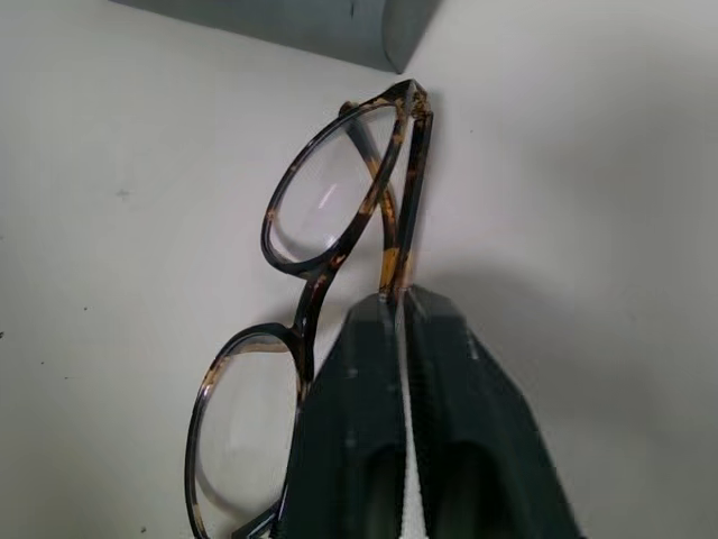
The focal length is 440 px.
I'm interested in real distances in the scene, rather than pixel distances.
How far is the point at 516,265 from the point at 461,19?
0.267ft

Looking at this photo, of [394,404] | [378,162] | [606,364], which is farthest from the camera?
[378,162]

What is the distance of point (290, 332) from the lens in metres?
0.115

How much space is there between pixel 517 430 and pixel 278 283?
8.5cm

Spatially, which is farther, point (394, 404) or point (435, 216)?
point (435, 216)

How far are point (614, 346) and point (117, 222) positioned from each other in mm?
159

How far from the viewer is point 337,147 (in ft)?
0.450

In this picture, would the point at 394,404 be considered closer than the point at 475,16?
Yes

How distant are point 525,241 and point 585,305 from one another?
2.0 centimetres

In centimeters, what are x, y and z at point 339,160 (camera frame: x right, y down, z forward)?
(-0.4, -3.3, 13.6)

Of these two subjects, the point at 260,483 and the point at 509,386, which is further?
the point at 260,483

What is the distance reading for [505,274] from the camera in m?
0.109

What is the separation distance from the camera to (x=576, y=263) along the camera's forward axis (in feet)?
0.347

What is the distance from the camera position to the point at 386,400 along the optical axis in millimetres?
63

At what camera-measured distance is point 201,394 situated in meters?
0.124

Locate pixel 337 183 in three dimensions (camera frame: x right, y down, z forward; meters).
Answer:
(-0.005, -0.026, 0.134)

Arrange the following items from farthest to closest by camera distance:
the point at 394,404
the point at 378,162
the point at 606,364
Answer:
1. the point at 378,162
2. the point at 606,364
3. the point at 394,404

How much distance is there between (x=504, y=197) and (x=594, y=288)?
31 millimetres

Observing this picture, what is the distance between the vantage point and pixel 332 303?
12.4cm

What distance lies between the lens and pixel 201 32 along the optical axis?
171 millimetres

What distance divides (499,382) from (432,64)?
0.104 meters

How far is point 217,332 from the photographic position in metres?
0.133

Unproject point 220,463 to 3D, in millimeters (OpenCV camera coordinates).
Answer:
(-37, 54, 122)
